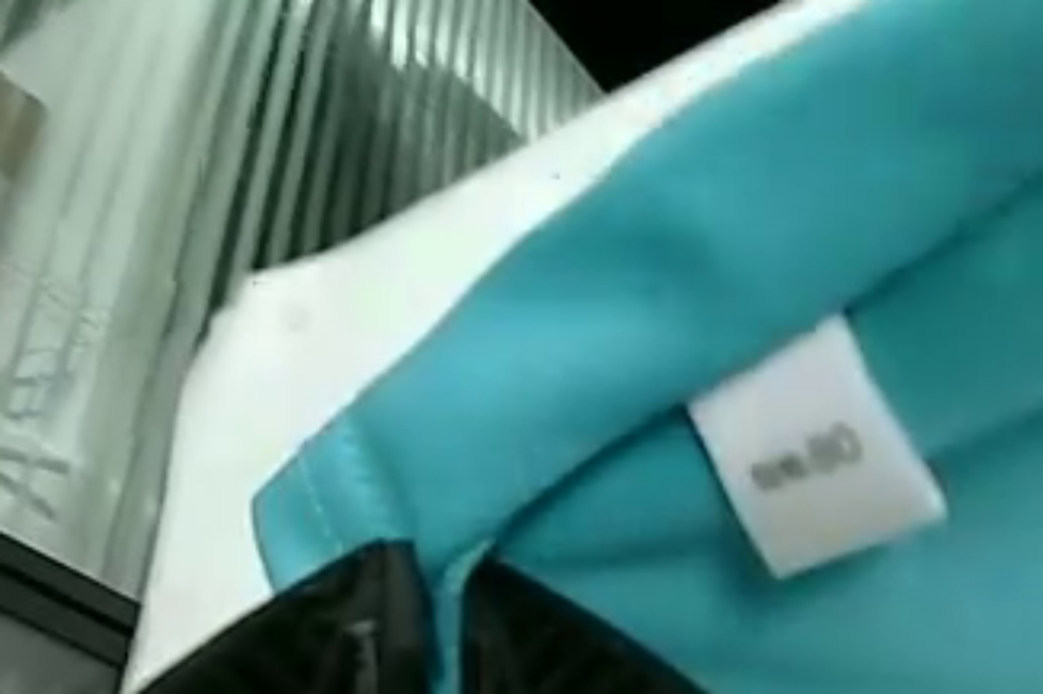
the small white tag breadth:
0.016 m
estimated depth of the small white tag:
0.134 m
